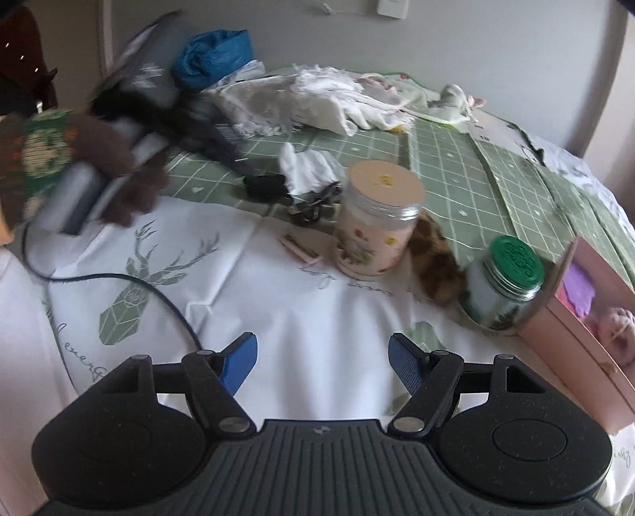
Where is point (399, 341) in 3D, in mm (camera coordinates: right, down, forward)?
(33, 30, 119)

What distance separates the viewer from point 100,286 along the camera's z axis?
0.24 m

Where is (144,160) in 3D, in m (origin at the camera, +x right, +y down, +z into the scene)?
(-0.132, -0.082, 0.178)

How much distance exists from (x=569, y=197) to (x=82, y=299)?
91.6 cm

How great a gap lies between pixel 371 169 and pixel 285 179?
0.14m

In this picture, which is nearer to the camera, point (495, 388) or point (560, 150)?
point (495, 388)

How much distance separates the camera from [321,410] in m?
0.20

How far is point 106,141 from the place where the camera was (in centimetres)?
14.3

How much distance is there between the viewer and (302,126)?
47.9cm

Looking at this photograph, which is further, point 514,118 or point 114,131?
point 514,118

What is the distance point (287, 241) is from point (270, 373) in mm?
146

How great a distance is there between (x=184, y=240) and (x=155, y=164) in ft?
0.36

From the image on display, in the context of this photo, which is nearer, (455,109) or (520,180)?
(520,180)

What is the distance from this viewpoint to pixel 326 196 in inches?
14.18

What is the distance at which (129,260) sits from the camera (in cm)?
26.5

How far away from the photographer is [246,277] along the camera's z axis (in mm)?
274

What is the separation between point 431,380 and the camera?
75 mm
